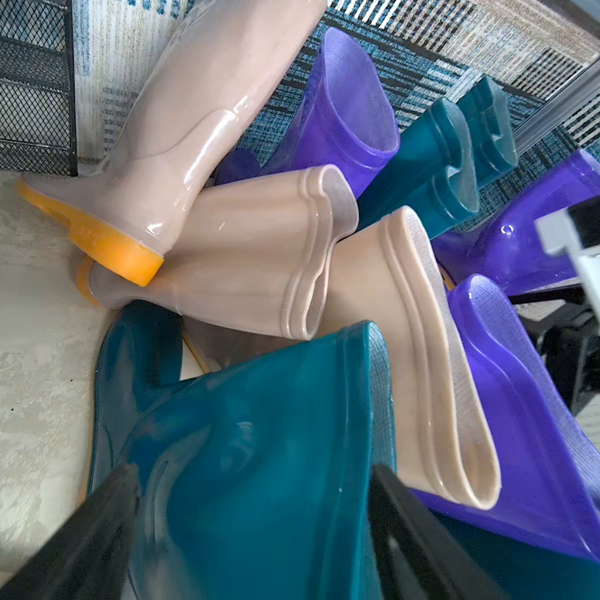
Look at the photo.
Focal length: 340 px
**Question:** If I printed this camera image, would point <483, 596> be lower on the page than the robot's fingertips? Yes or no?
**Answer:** yes

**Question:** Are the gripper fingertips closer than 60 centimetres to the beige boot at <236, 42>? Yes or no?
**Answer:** yes

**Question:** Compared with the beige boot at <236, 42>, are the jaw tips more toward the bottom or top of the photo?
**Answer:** bottom

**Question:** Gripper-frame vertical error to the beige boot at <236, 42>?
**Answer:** up: 13.3 centimetres

